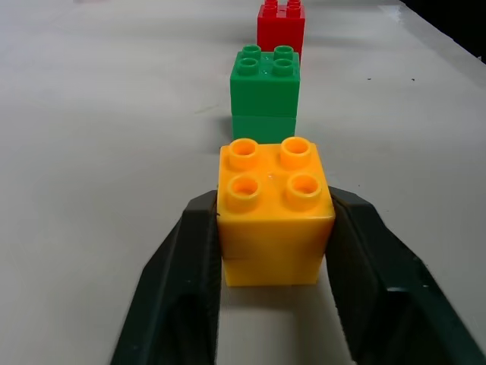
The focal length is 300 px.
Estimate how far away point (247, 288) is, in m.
0.091
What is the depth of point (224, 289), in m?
0.091
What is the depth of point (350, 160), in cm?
13.9
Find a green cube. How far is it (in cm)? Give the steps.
Position in the image: (266, 77)
Edges: (230, 79), (299, 82)
Span in pixels = sqrt((299 - 230)**2 + (82 - 79)**2) = 69 px
True span ~ 2.9 cm
Distance = focal length * true span / span in pixels = 300 * 2.9 / 69 = 12.6 cm
